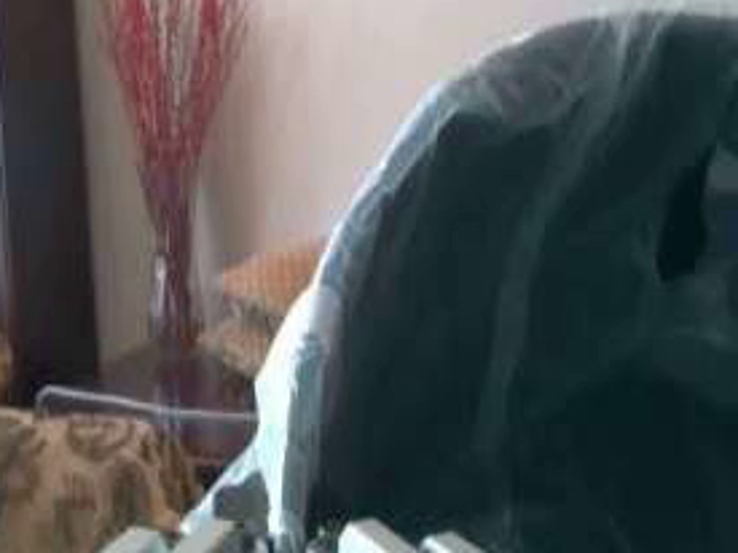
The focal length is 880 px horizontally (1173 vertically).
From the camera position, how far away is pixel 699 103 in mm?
263

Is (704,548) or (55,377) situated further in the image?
(55,377)

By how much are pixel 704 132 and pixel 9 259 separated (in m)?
2.12

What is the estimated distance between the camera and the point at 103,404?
183.5cm

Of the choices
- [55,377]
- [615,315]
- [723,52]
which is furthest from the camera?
[55,377]

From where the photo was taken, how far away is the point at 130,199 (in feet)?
8.14

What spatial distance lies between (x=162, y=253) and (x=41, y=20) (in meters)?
0.60

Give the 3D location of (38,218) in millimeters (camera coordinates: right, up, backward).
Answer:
(-897, 117, -2244)

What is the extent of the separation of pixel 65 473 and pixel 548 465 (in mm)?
810

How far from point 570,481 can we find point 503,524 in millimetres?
26

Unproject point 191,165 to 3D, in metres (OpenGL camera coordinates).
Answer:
(-0.481, 0.223, -2.267)

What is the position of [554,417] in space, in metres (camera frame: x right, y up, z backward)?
(0.055, -0.032, -0.287)

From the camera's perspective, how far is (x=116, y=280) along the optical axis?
8.232 feet

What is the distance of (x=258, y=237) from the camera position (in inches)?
94.54

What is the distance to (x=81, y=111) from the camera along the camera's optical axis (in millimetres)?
2463

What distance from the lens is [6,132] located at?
83.24 inches

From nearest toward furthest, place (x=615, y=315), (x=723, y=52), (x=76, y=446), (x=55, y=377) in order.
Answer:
(x=723, y=52) → (x=615, y=315) → (x=76, y=446) → (x=55, y=377)

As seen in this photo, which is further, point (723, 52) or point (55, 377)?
point (55, 377)

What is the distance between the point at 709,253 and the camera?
27.7 centimetres

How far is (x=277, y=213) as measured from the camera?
2393 millimetres

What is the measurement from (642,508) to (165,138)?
2.06 m

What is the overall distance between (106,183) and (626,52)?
94.62 inches

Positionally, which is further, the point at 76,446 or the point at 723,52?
the point at 76,446
